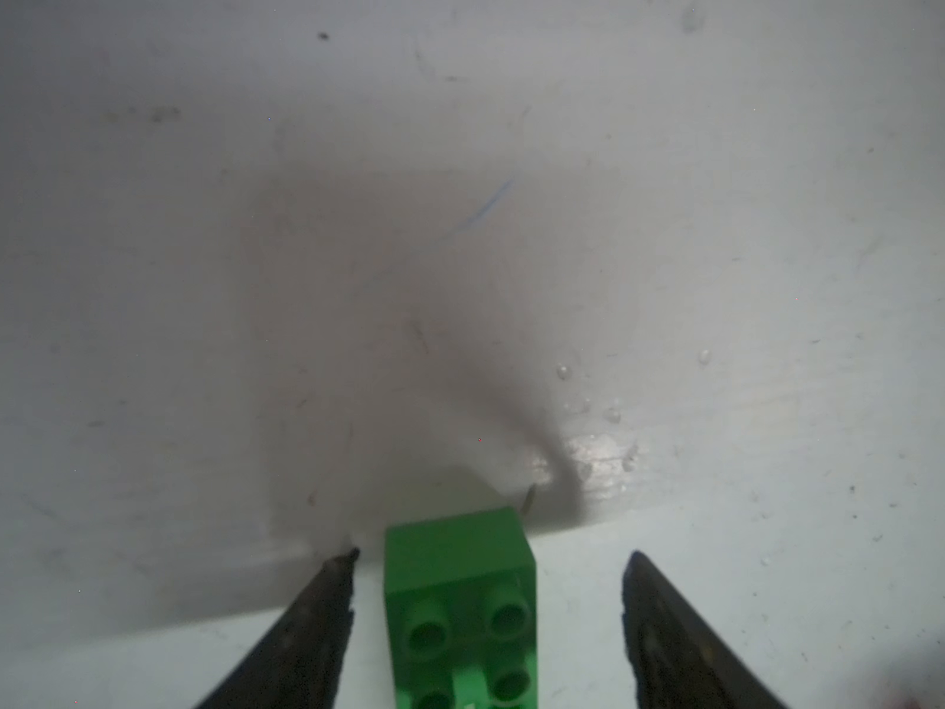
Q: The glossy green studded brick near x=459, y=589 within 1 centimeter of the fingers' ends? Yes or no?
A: no
